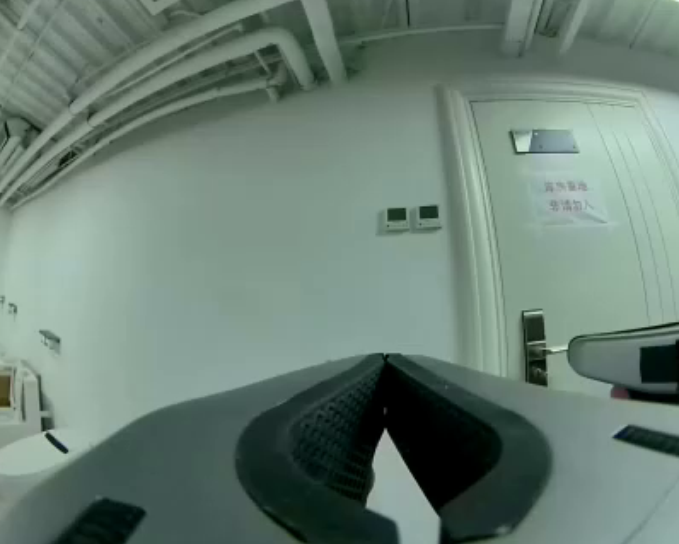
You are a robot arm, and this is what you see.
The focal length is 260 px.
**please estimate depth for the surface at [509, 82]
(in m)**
around 0.87 m

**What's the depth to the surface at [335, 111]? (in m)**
around 1.10 m

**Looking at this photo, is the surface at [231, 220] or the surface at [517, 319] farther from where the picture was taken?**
the surface at [231, 220]

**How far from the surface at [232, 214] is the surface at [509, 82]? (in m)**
around 1.47 m

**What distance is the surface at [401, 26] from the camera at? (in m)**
around 1.05 m

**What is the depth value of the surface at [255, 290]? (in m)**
around 1.04 m

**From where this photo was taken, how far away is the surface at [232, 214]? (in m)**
around 1.14 m

